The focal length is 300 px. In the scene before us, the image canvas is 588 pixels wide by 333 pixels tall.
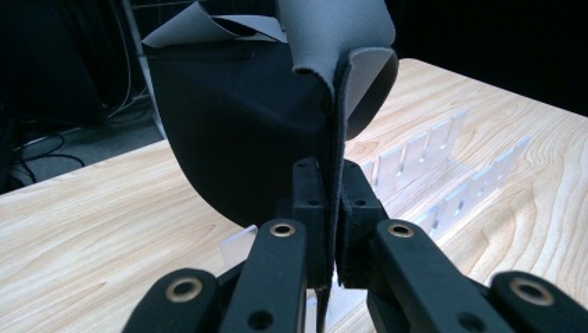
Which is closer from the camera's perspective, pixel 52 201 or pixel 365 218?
pixel 365 218

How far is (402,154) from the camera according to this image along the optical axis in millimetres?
288

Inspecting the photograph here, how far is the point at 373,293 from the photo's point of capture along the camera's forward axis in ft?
0.256

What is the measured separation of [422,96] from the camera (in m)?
0.493

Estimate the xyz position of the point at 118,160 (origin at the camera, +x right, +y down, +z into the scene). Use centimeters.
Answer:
(-21.7, -1.0, 36.5)

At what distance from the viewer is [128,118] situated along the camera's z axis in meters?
1.684

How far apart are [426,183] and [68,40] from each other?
1.450 m

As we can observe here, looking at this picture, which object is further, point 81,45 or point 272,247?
point 81,45

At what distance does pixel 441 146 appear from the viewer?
335mm

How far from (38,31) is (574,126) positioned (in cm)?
165.3

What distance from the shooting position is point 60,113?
54.84 inches

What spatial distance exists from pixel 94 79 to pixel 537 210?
184.3 cm

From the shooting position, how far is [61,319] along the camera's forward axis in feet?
0.723

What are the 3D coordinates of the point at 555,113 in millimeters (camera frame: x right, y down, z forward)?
(394, -83, 450)

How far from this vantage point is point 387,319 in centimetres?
6.8

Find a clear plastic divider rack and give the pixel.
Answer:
[444,172]

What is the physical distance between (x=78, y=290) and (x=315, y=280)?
24.8cm

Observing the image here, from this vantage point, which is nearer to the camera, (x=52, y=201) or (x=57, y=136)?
(x=52, y=201)
